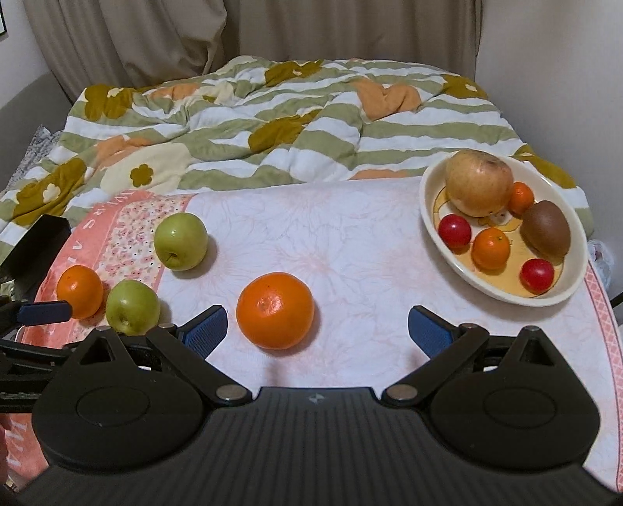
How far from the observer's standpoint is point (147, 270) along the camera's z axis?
274 millimetres

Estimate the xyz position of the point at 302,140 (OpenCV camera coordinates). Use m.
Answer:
(-0.026, -0.218, 0.613)

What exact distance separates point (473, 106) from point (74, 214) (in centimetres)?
126.1

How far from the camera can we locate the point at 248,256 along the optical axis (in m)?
0.28

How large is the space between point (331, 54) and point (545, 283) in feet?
4.43

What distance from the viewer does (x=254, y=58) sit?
3.606ft

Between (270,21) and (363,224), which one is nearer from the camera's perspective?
(363,224)

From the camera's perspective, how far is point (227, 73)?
1012mm

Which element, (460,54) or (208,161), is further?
(460,54)

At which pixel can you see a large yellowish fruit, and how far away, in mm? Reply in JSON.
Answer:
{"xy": [479, 182], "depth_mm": 233}

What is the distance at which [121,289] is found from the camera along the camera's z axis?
0.20 m

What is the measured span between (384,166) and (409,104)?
0.33m

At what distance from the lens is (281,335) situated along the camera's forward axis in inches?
7.69

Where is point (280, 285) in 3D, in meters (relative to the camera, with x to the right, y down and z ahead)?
(-0.024, 0.032, 0.205)

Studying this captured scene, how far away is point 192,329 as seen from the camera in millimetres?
100

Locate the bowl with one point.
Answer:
[470,261]

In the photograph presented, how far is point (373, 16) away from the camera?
1002 mm

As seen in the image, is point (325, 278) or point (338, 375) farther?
point (325, 278)

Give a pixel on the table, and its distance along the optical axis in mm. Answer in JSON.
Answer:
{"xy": [351, 233], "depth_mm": 282}

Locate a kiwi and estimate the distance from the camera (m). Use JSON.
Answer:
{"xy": [546, 231], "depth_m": 0.219}

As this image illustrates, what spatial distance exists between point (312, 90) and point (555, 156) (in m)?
0.84
